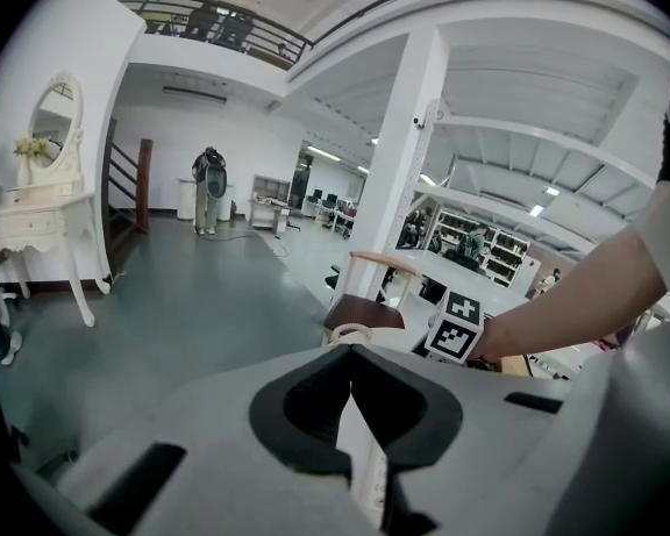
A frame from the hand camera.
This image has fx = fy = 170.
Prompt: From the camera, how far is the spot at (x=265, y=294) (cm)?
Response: roughly 155.6 centimetres

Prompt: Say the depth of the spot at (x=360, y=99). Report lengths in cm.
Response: roughly 208.3 centimetres

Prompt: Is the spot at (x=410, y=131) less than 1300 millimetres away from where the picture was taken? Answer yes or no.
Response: yes

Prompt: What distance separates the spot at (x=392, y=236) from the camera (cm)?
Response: roughly 105.0 centimetres

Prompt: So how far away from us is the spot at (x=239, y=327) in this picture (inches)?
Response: roughly 44.6 inches

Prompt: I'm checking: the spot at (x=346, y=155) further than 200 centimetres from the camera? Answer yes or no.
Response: yes

